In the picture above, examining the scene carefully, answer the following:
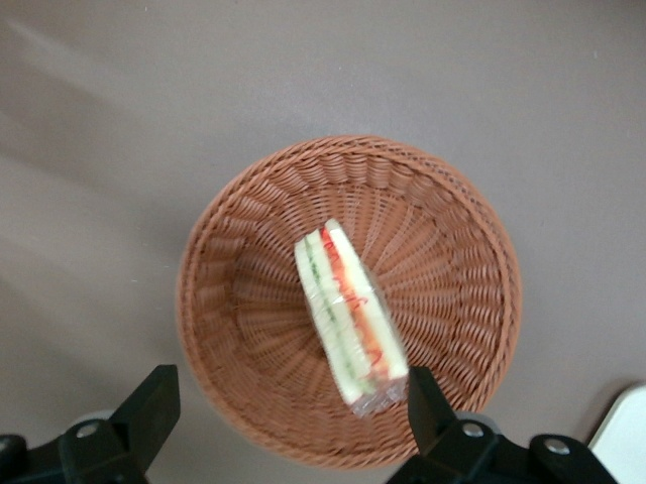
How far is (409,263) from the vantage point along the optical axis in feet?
1.189

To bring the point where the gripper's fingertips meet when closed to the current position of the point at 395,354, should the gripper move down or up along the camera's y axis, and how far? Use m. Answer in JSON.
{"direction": "down", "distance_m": 0.022}

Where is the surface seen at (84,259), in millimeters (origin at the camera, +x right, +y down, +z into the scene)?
(-239, 12, 385)

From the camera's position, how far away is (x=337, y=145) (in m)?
0.314

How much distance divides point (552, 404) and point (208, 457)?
362 millimetres

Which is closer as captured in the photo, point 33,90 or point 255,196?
point 255,196

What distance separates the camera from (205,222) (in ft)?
1.067

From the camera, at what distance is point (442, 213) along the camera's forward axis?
1.136 feet

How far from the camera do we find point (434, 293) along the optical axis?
1.211 feet

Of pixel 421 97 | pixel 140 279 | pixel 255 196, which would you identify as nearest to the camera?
pixel 255 196

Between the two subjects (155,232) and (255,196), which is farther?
(155,232)

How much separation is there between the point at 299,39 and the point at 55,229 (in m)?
0.297

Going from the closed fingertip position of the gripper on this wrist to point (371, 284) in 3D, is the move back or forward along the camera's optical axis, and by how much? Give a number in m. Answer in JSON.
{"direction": "forward", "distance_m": 0.137}

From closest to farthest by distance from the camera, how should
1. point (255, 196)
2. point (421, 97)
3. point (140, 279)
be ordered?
1. point (255, 196)
2. point (421, 97)
3. point (140, 279)

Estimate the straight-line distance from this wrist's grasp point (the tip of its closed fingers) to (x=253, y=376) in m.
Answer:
0.233

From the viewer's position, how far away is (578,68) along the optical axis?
14.06 inches

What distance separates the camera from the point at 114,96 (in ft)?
1.195

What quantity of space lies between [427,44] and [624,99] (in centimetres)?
18.9

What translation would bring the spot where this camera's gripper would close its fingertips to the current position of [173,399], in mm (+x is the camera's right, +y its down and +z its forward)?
(-44, 4, -19)

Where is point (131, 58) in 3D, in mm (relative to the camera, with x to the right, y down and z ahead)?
(-180, -174, 360)

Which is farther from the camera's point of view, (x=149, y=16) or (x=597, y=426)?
(x=597, y=426)

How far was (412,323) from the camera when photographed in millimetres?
372

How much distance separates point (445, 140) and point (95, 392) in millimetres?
433

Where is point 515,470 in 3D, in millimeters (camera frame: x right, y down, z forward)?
(47, 55, 97)

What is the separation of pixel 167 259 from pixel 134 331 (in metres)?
0.082

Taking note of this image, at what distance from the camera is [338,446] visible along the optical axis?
35.9cm
